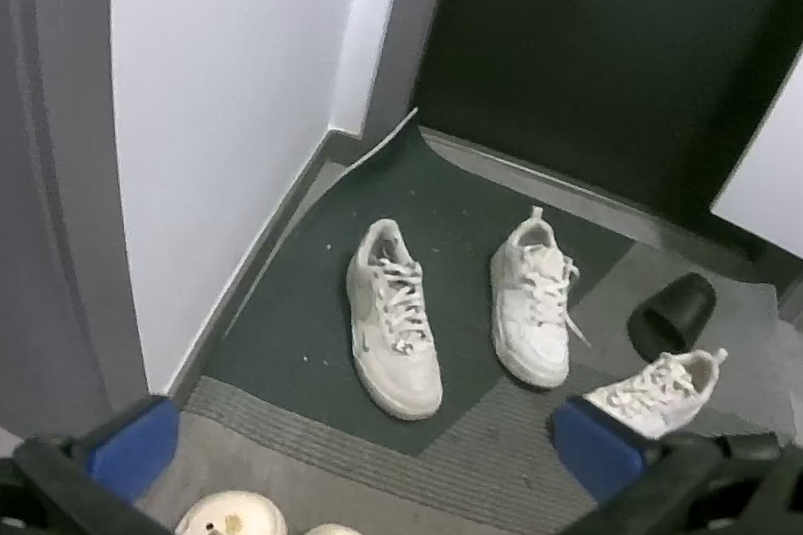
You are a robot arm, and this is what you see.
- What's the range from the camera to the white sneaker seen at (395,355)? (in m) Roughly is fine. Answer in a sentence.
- The white sneaker seen at (395,355) lies at roughly 0.72 m from the camera.
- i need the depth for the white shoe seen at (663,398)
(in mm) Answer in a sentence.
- The white shoe seen at (663,398) sits 712 mm from the camera.
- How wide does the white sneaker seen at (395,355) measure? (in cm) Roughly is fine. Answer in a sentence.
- From the image, the width of the white sneaker seen at (395,355) is estimated at 10 cm.
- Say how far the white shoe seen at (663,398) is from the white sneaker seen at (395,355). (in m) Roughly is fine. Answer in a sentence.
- The distance from the white shoe seen at (663,398) to the white sneaker seen at (395,355) is 0.37 m.
